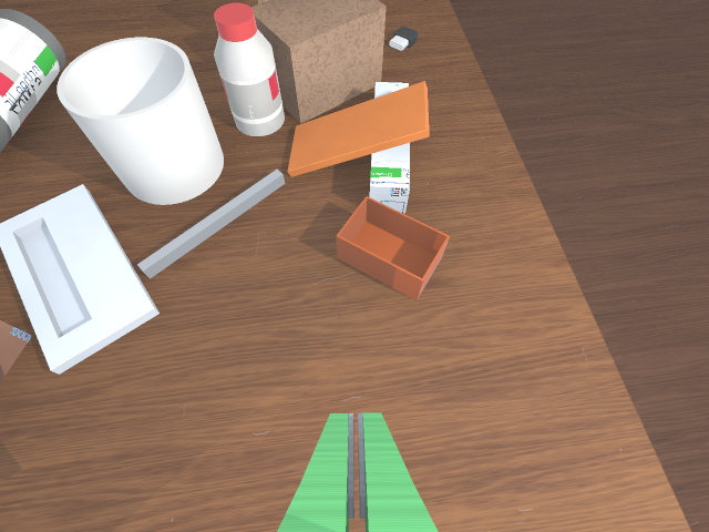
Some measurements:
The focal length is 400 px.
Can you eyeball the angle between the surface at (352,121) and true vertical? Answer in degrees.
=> 65
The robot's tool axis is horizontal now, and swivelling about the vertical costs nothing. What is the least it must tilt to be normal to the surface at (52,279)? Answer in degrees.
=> 90
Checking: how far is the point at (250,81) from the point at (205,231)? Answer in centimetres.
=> 13
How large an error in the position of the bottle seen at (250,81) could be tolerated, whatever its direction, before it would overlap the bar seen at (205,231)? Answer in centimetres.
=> 6
